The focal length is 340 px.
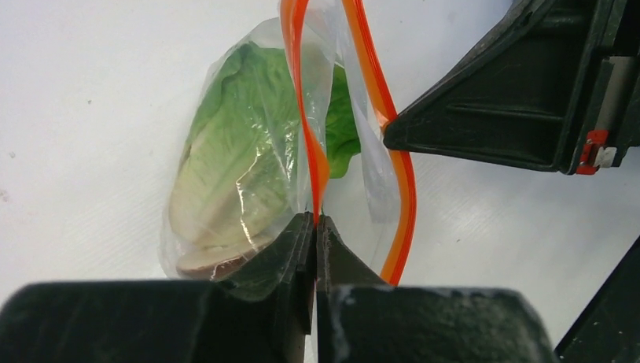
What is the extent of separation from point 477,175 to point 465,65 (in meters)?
0.25

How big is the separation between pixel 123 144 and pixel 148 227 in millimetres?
83

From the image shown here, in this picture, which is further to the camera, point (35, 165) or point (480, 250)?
point (480, 250)

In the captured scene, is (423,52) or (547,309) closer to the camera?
(547,309)

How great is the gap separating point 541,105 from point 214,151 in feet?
0.76

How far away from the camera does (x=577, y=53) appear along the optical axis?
13.5 centimetres

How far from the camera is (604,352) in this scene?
1.137ft

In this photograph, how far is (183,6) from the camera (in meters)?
0.37

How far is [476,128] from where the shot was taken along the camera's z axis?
16.3cm

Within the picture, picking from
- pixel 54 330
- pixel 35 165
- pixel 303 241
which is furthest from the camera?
pixel 35 165

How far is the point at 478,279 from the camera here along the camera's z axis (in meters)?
0.34

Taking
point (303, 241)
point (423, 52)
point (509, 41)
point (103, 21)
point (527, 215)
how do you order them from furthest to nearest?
point (423, 52)
point (527, 215)
point (103, 21)
point (509, 41)
point (303, 241)

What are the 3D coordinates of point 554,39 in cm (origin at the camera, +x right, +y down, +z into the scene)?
(9.8, -5.9, 14.0)

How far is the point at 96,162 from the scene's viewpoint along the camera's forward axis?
310mm

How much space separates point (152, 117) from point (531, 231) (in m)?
0.41

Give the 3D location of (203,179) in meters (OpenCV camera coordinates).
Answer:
(-0.098, -0.002, 0.289)

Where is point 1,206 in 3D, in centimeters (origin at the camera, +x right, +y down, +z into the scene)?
(-26.5, 2.1, 28.7)

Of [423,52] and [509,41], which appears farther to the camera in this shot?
[423,52]

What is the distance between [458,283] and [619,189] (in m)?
0.26

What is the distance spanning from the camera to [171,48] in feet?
1.16

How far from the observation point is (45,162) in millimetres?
302

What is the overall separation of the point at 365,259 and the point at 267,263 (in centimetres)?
25.2

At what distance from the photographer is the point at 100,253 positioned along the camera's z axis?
11.45 inches
